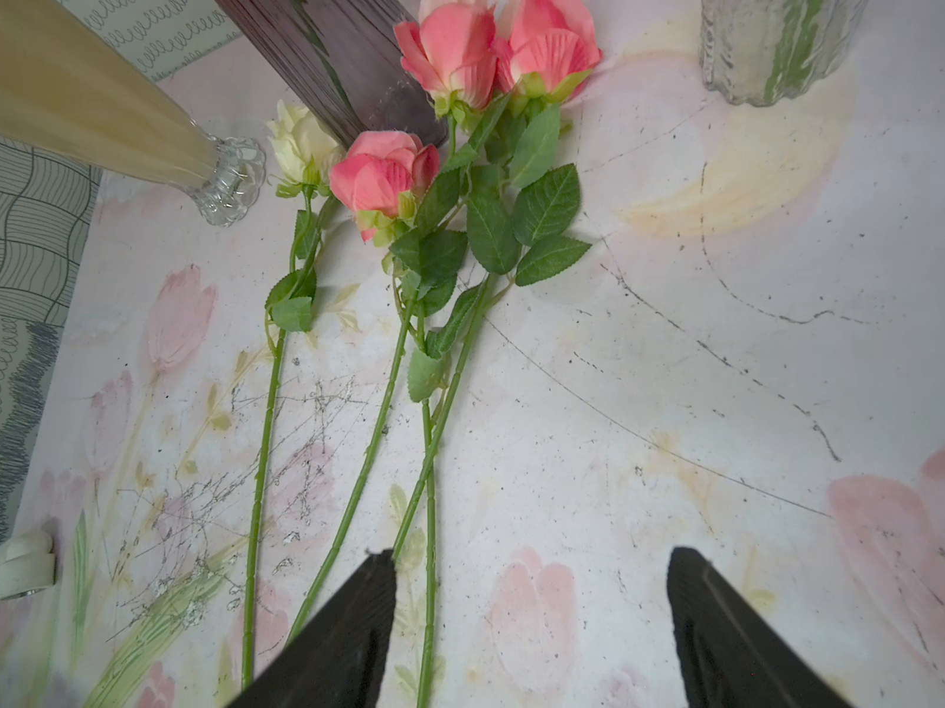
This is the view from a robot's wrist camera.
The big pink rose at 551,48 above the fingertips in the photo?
yes

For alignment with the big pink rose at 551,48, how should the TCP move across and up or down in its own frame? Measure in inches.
right 0.5 in, up 5.2 in

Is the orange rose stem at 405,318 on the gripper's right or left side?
left

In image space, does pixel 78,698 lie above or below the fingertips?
below

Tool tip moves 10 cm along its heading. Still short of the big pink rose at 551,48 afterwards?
yes

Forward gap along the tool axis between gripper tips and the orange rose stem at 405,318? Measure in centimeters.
19.0 cm

